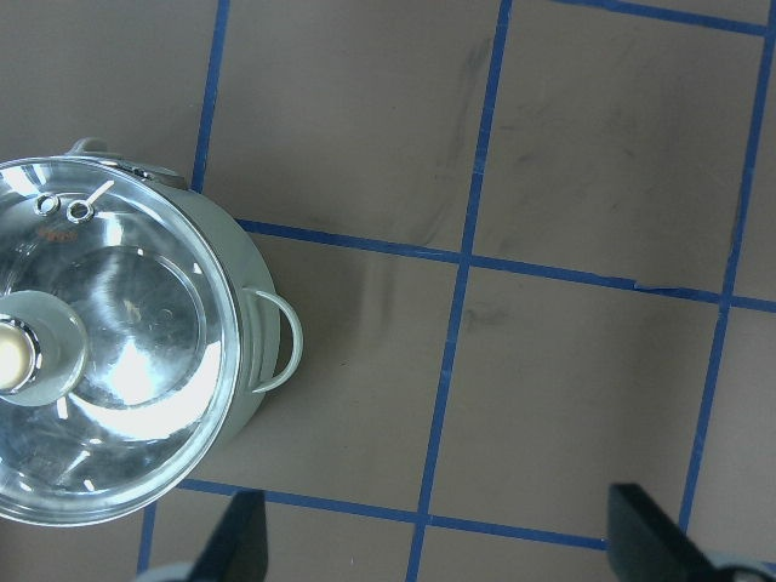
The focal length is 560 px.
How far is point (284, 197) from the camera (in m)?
0.493
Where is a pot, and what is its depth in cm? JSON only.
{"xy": [141, 306], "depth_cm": 43.4}
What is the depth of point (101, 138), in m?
0.490
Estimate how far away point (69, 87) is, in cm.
48.7
